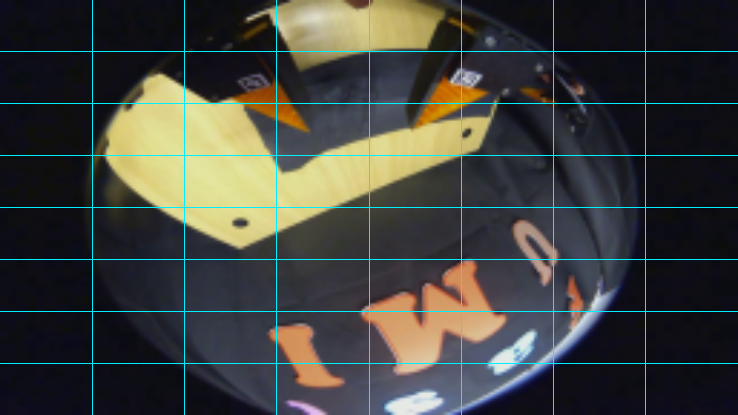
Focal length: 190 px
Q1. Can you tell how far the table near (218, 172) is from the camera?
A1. 0.311 m

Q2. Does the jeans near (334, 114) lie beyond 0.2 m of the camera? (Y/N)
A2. Y

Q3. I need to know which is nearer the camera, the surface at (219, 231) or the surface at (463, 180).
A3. the surface at (219, 231)

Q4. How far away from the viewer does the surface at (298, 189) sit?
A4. 0.478 m

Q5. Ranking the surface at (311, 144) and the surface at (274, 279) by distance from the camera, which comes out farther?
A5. the surface at (274, 279)

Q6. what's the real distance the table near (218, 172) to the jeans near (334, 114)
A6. 0.292 m

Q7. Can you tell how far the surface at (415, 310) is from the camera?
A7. 0.381 m

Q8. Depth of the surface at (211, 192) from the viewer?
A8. 0.341 m

